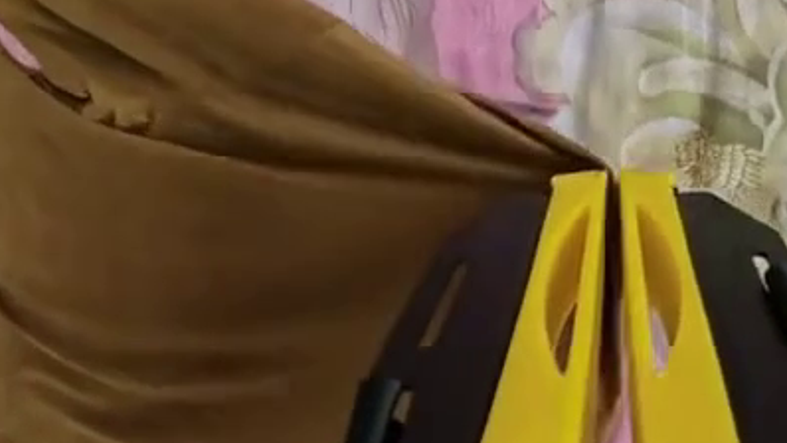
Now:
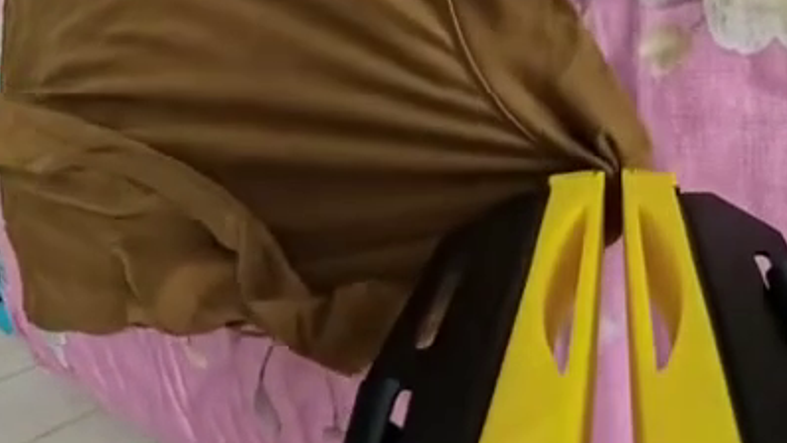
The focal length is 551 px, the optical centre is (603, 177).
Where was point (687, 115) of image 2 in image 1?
out of view
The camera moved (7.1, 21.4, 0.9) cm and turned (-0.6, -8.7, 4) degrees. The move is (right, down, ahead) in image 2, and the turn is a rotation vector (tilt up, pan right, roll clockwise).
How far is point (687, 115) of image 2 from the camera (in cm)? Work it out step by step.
In image 1: out of view, so can't triangulate
Depth ~ 20.6 cm
